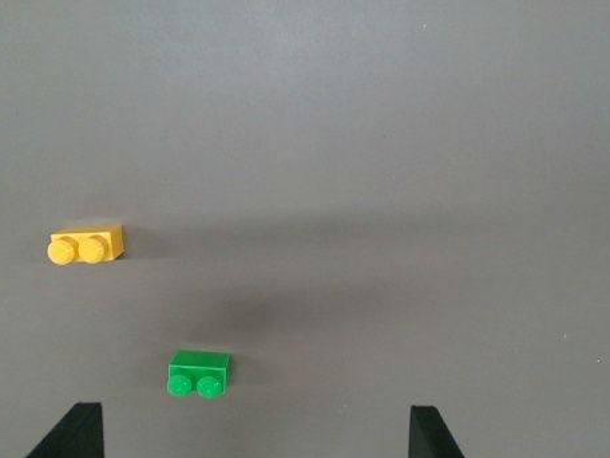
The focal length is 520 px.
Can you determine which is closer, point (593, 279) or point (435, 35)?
point (435, 35)

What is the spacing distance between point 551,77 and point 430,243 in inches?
8.46

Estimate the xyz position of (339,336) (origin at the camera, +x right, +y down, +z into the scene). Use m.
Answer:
(0.039, 0.123, 0.599)

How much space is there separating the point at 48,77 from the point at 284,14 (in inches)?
9.97

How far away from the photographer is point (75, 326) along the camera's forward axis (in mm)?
587

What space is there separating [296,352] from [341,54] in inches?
13.14

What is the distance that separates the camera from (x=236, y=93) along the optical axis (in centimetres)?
53.8

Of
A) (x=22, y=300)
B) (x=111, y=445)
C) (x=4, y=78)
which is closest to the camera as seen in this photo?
(x=4, y=78)

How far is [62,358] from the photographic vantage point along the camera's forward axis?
59.5 centimetres

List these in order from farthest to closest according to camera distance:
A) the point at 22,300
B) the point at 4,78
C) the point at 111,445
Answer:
1. the point at 111,445
2. the point at 22,300
3. the point at 4,78

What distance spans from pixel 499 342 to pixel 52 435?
1.731ft

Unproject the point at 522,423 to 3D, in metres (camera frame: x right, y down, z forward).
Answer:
(0.260, 0.233, 0.629)

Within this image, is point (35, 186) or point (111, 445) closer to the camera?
point (35, 186)

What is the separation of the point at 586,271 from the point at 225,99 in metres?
0.443

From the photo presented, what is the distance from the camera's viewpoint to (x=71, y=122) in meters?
0.539

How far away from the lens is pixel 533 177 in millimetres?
566

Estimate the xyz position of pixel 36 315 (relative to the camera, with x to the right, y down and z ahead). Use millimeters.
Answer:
(-307, 98, 583)

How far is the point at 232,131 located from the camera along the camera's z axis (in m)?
0.546

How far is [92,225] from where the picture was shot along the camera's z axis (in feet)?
1.847

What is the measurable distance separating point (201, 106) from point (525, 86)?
341mm

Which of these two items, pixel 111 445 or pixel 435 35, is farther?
pixel 111 445

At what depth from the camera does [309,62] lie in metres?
0.534

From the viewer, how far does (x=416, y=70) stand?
21.20 inches
